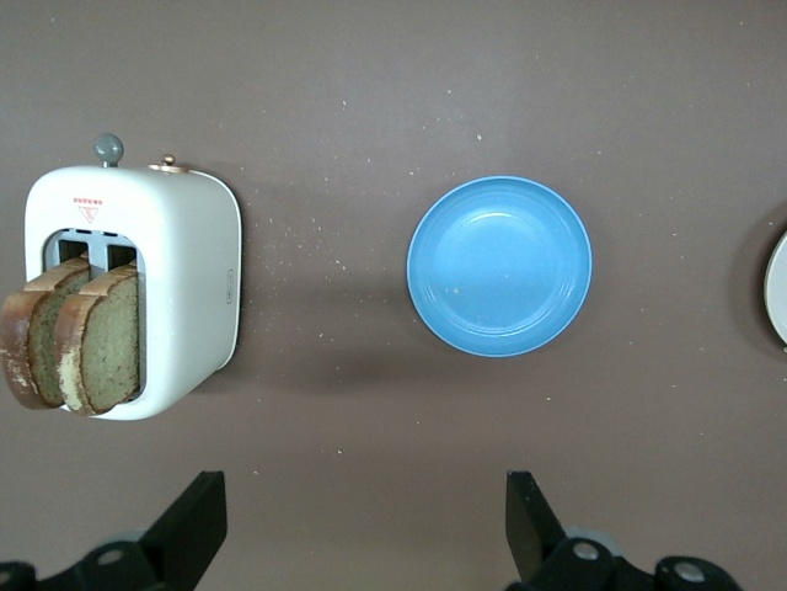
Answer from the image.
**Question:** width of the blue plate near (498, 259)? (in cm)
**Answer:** around 19.9 cm

